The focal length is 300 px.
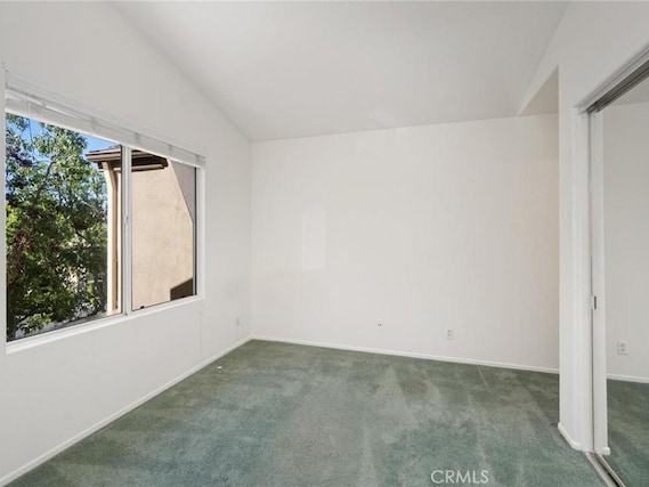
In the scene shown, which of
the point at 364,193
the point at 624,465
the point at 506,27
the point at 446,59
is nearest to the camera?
the point at 624,465

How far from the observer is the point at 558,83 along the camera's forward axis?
215 centimetres

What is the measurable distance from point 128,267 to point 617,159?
3.41 meters

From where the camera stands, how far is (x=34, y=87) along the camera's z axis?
1.82 meters

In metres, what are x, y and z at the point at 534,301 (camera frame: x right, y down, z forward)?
(2.11, 0.58, 2.87)

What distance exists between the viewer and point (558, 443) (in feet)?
5.90

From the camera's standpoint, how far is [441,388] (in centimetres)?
256

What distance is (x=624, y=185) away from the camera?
1521 mm

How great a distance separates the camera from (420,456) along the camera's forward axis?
68.6 inches

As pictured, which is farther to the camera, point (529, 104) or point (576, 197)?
point (529, 104)

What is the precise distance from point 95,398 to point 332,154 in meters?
3.10

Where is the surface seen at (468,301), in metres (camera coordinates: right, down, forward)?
(1.54, 0.62, 3.08)

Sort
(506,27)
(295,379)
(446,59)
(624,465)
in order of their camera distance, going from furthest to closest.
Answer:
1. (295,379)
2. (446,59)
3. (506,27)
4. (624,465)

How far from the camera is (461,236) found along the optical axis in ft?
10.1

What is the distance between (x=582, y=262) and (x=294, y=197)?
9.53 ft

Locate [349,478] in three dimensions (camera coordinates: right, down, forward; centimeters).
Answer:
(14, 128, 161)

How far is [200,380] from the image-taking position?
111 inches

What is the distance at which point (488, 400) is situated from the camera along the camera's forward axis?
2.32 metres

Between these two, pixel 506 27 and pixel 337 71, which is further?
pixel 337 71

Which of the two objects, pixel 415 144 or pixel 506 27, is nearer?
pixel 506 27

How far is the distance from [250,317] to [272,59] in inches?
117

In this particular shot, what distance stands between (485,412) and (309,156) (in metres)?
3.13

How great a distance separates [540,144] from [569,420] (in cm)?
241
